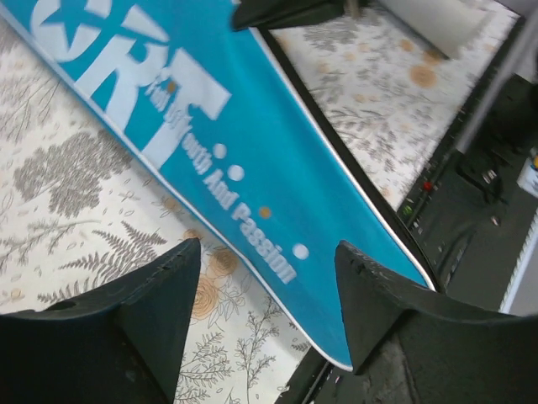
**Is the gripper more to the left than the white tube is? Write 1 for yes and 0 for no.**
1

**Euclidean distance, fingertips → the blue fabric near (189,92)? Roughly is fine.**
0.19 metres.

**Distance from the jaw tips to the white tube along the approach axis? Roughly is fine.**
0.38 metres.

